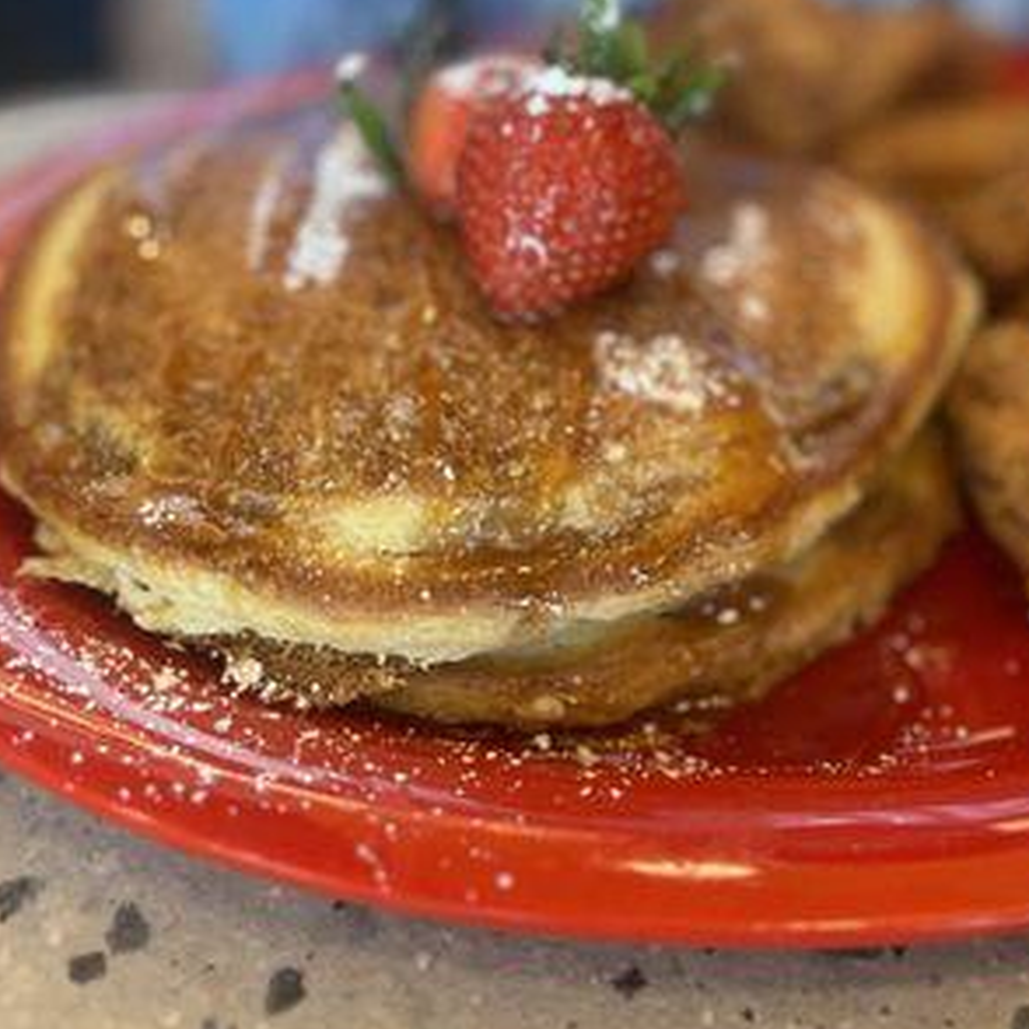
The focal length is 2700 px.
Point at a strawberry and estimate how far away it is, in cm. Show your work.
Position in the image: (561, 190)
Edges: (495, 309), (621, 89)
Apparent size = sqrt((621 - 495)**2 + (309 - 89)**2) = 254 px
Real size ~ 3.5 cm
Distance = focal length * real size / apparent size = 2700 * 3.5 / 254 = 37.2 cm
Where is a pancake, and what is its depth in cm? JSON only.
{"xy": [432, 418], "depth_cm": 36.7}
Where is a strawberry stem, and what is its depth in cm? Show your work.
Position in the image: (635, 61)
Edges: (575, 22), (712, 106)
Apparent size = sqrt((712 - 575)**2 + (106 - 22)**2) = 161 px
Real size ~ 2.3 cm
Distance = focal length * real size / apparent size = 2700 * 2.3 / 161 = 38.6 cm
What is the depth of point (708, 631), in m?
0.373
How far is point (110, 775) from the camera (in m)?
0.331
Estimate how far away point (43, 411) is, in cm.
38.2
